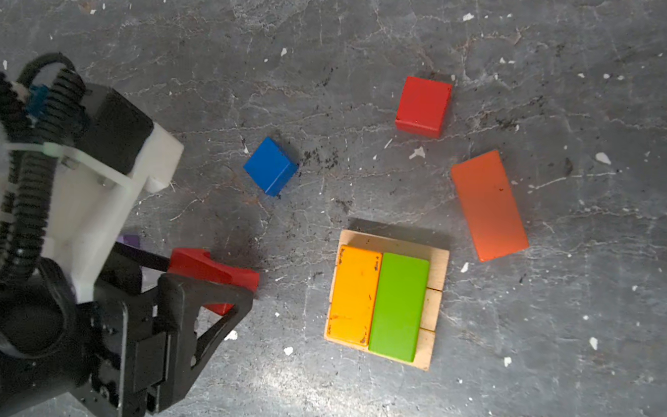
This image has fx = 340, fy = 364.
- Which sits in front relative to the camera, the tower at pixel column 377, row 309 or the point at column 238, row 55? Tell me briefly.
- Should be the tower at pixel column 377, row 309.
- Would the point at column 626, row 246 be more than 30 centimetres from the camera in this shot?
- no
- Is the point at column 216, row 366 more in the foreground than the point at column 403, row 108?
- no
